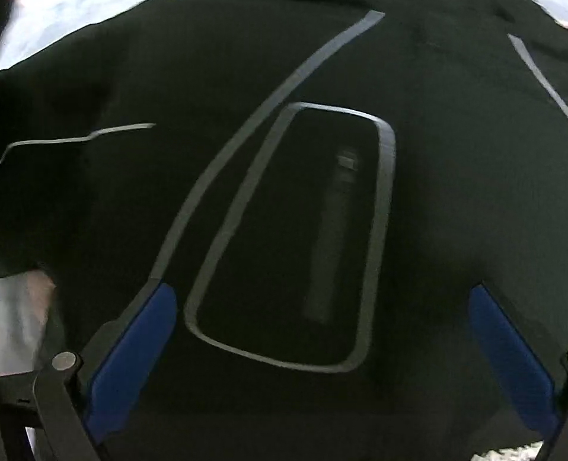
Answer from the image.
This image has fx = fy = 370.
dist the jacket at x=329, y=152 to the spot at x=208, y=364, in cm?
Close to 15.4 cm.
Can you estimate how far the spot at x=420, y=96 is from the spot at x=414, y=226, in cm?
Around 9.2 cm, point to point.
Could you estimate how far the spot at x=291, y=268 is from the camera, in cm?
22.0 cm or so.
